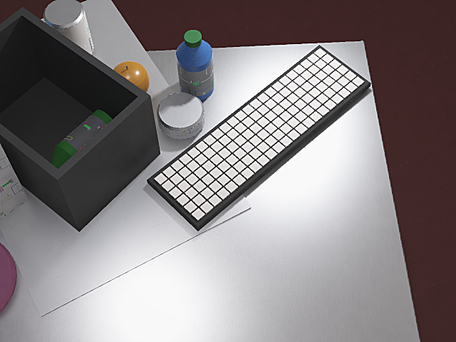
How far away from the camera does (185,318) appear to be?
115.0 centimetres

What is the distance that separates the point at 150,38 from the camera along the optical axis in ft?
7.443

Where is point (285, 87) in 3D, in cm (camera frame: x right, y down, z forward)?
(10.6, -15.4, 135.8)

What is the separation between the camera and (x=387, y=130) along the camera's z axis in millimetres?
2078

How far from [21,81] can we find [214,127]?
36.5 centimetres

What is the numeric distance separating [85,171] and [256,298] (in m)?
0.333

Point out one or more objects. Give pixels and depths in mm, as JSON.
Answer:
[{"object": "keyboard", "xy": [257, 137], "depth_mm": 1302}, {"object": "can", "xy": [181, 115], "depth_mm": 1306}]

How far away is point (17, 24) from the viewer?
4.130 ft

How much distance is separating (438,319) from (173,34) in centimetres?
114.3

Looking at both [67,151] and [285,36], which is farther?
[285,36]

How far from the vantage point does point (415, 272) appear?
1852 mm

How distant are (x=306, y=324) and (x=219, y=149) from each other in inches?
13.37

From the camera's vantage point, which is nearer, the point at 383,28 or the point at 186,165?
the point at 186,165

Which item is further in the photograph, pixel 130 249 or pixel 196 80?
pixel 196 80

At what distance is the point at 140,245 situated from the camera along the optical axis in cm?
121.4

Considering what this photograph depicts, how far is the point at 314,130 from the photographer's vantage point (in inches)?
51.69

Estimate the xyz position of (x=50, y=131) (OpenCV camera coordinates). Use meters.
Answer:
(-0.320, -0.071, 1.332)

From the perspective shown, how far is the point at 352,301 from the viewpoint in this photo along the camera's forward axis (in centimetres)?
116.1
